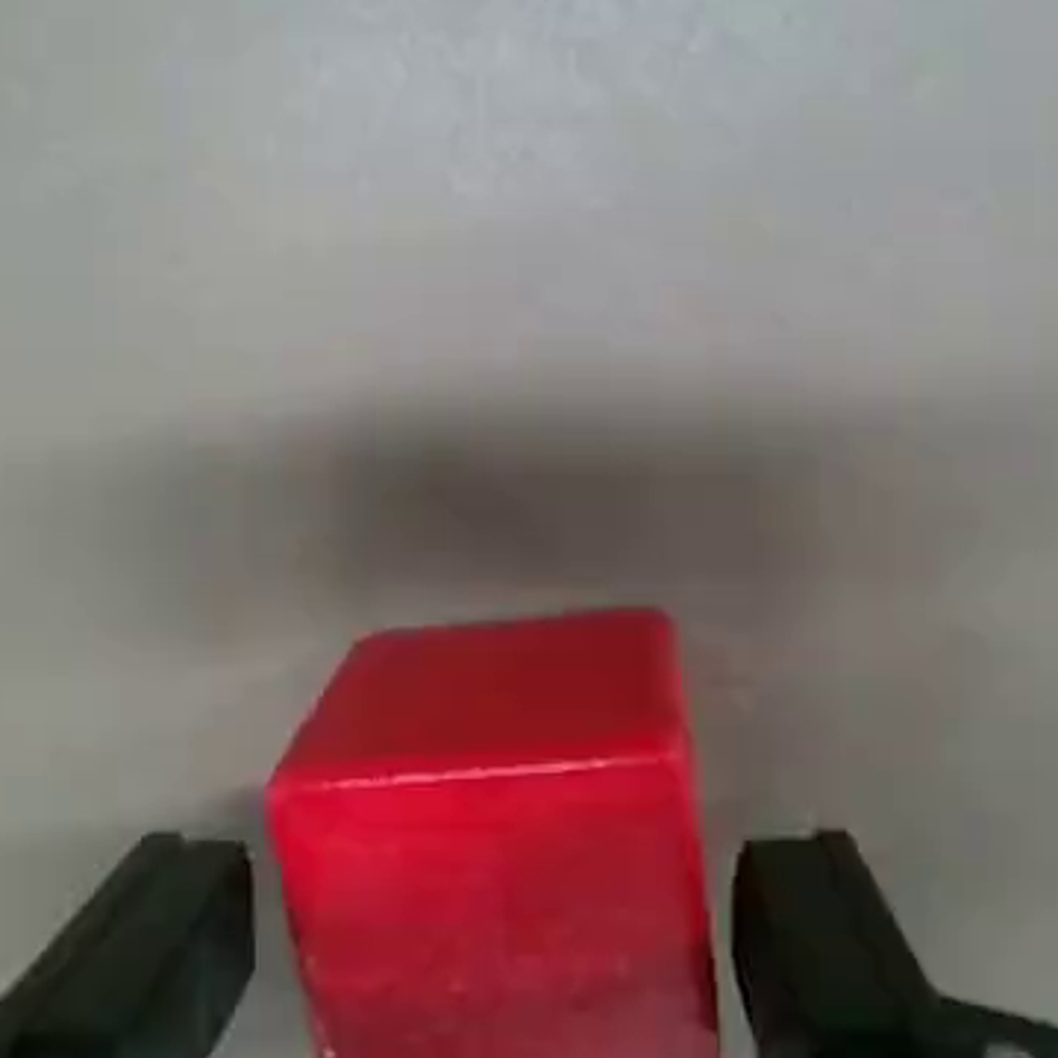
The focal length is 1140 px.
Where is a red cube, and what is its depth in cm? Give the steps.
Location: (483, 794)
Edges: (287, 892), (700, 853)
Apparent size = √((700 - 287)² + (892 - 853)²) = 415 px
Physical size ≈ 4.4 cm
Distance = focal length × physical size / apparent size = 1140 × 4.4 / 415 = 12.1 cm
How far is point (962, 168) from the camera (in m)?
0.16
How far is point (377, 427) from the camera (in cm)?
16.5
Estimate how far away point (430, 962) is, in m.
0.12
